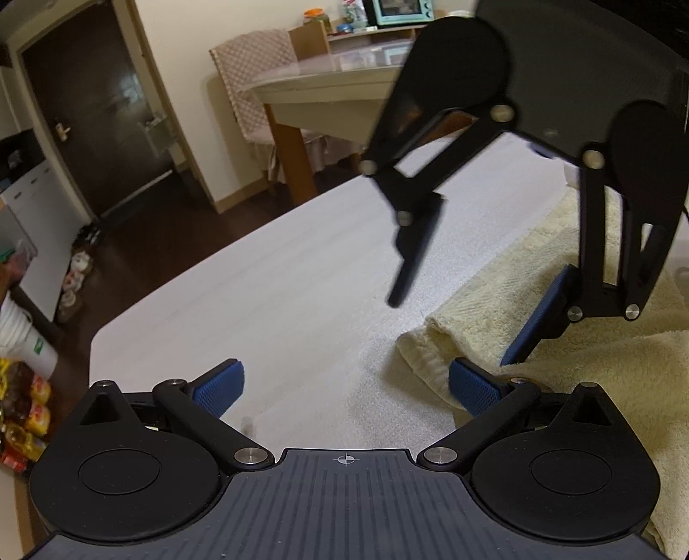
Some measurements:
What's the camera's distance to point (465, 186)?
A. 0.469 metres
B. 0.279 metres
B.
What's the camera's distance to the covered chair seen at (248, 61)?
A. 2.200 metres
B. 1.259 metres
B.
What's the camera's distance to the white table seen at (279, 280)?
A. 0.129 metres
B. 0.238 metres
B.
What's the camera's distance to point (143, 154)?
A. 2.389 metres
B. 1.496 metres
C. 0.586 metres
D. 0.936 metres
A.
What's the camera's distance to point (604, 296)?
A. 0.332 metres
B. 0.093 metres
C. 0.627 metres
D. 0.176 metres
B.
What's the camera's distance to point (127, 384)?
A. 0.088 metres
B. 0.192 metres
B.
